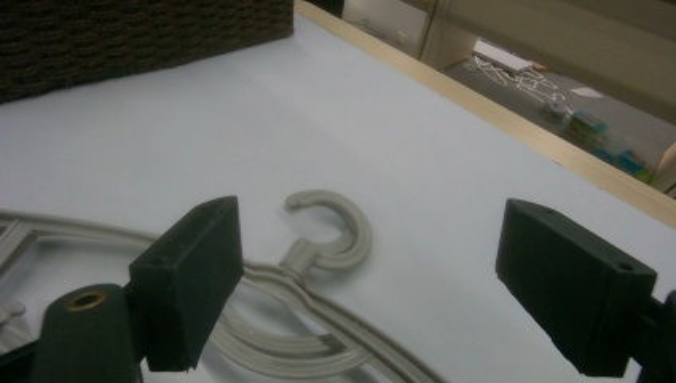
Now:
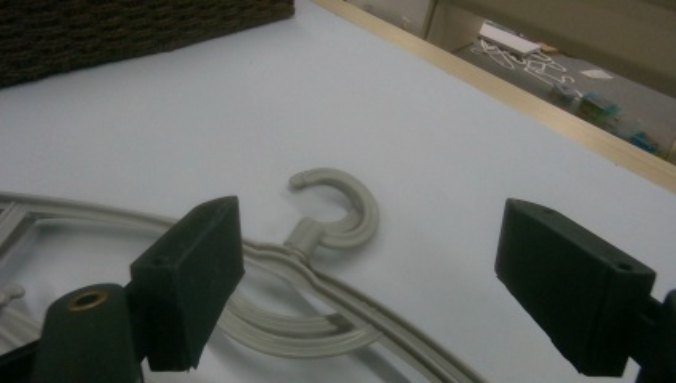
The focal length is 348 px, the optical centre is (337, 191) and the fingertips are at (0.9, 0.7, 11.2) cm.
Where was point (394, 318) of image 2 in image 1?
[385, 339]
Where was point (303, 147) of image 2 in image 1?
[299, 168]
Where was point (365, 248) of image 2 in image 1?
[359, 269]
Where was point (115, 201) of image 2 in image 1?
[115, 219]
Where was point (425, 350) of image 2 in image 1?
[413, 371]
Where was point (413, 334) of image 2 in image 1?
[403, 355]
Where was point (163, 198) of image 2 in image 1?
[161, 217]
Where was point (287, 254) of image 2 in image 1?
[283, 275]
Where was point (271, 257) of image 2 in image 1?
[267, 278]
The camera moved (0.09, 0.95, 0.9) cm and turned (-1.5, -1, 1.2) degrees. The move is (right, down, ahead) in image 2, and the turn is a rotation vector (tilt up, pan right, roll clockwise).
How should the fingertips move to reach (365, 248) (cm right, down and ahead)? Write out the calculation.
Same point in image 1: (359, 269)
Lens distortion: small
Corrected for the turn = (359, 269) rotated by (1.5, 1, -1.2) degrees = (366, 259)
Parallax in y = 259 − 248 = 11 px
Pixels from centre = 259 − 191 = 68 px
Depth = (focal length × move down − pixels from centre × move ahead) ÷ parallax = (348 × 0.95 − 68 × 0.9) ÷ 11 = (330.6 − 61.2) ÷ 11 = 269.4 ÷ 11 = 24.5 cm
Right of the camera = (x − centre x) × depth ÷ focal length = (365 − 337) × 24.5 ÷ 348 = 2.0 cm
Down from the camera = (y − centre y) × depth ÷ focal length = (248 − 191) × 24.5 ÷ 348 = 4.0 cm
From the fingertips = (right, down, depth) − fingertips = (2.0, 4.0, 24.5) − (0.9, 0.7, 11.2) = (1.1, 3.3, 13.3) cm
Between the fingers? no
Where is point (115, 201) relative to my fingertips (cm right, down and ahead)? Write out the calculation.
Same point in image 1: (115, 219)
Lens distortion: small
Corrected for the turn = (115, 219) rotated by (1.5, 1, -1.2) degrees = (124, 214)
Parallax in y = 214 − 201 = 13 px
Pixels from centre = 214 − 191 = 23 px
Depth = (focal length × move down − pixels from centre × move ahead) ÷ parallax = (348 × 0.95 − 23 × 0.9) ÷ 13 = (330.6 − 20.7) ÷ 13 = 309.9 ÷ 13 = 23.8 cm
Right of the camera = (x − centre x) × depth ÷ focal length = (115 − 337) × 23.8 ÷ 348 = -15.2 cm
Down from the camera = (y − centre y) × depth ÷ focal length = (201 − 191) × 23.8 ÷ 348 = 0.7 cm
From the fingertips = (right, down, depth) − fingertips = (-15.2, 0.7, 23.8) − (0.9, 0.7, 11.2) = (-16.1, 0.0, 12.6) cm
Between the fingers? no
